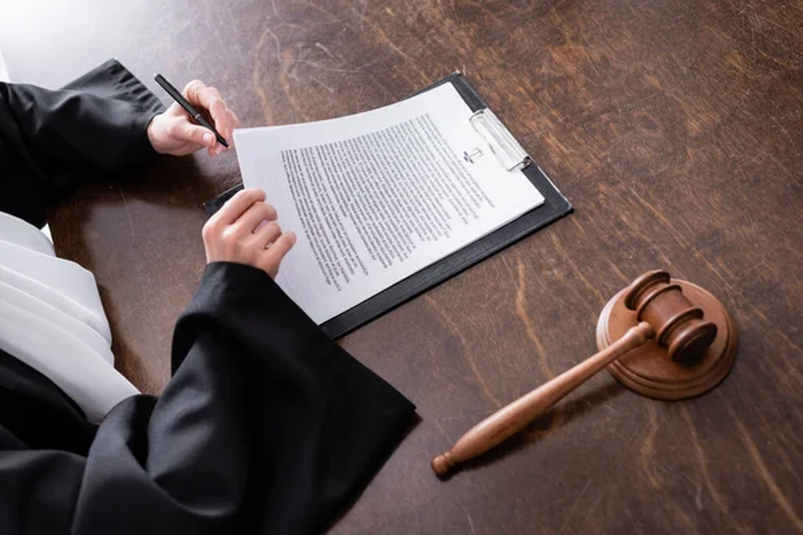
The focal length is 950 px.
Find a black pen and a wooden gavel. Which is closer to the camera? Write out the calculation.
Black pen: at (189, 107), depth ≈ 113.5 cm
Wooden gavel: at (652, 323), depth ≈ 89.0 cm
Compare the depths: 89.0 < 113.5
Closer to the camera: wooden gavel
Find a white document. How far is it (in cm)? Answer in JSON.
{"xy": [379, 195], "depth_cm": 106.5}
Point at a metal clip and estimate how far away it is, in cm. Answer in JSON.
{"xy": [499, 141], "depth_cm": 107.8}
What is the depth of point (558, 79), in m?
1.128
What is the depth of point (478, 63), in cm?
116.6
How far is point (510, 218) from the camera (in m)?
1.025
